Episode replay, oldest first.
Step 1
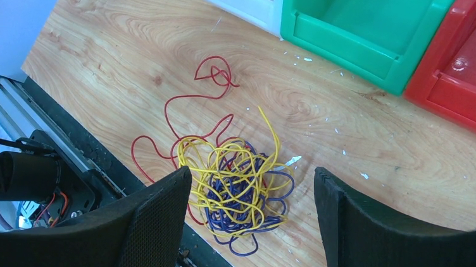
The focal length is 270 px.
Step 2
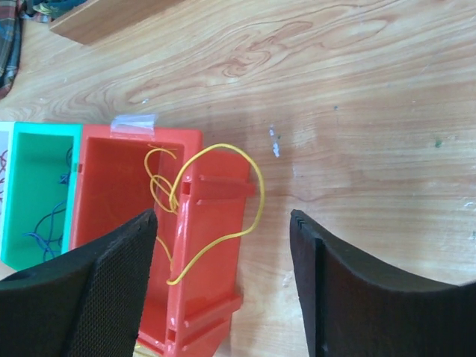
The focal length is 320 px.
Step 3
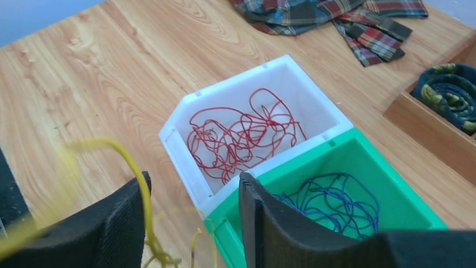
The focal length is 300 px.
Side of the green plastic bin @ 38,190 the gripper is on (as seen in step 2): right
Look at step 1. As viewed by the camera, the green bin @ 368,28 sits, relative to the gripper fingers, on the right.
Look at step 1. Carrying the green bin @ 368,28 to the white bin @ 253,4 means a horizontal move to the left in the frame.
